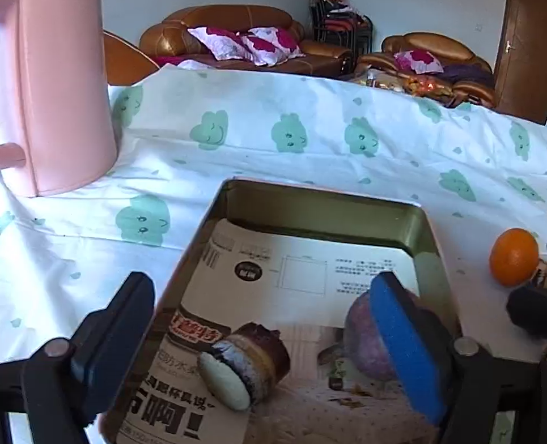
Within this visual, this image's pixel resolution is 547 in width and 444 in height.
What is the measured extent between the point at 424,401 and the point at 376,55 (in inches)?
151.15

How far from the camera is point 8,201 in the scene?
0.846 feet

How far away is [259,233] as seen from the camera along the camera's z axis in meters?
0.27

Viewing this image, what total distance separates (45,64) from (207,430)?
0.977ft

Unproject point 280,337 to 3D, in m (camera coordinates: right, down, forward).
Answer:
(0.004, 0.067, 0.194)

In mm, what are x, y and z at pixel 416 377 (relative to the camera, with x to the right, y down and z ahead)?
(37, 41, 79)

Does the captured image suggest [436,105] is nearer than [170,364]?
No

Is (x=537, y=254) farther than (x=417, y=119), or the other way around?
(x=417, y=119)

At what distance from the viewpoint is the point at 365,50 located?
3898 mm

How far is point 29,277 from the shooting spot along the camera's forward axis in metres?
0.19

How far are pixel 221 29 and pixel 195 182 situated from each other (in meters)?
2.52

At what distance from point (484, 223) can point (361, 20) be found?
13.980 ft

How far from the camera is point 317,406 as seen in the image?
0.16 m

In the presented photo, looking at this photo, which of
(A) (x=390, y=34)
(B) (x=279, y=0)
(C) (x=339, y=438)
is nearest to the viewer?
(C) (x=339, y=438)

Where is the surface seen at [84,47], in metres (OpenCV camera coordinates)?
(-0.174, -0.157, 0.255)

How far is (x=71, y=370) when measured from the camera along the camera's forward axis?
0.222 ft

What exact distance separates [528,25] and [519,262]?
15.077ft

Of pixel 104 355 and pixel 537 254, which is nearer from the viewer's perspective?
pixel 104 355

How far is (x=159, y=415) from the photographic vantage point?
13.9 centimetres

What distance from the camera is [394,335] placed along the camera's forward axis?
96 mm

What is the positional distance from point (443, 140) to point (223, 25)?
274.0 centimetres

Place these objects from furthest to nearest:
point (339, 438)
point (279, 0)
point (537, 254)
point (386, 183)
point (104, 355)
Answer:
point (279, 0) > point (386, 183) > point (537, 254) > point (339, 438) > point (104, 355)

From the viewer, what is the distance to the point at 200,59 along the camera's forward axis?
2148 millimetres
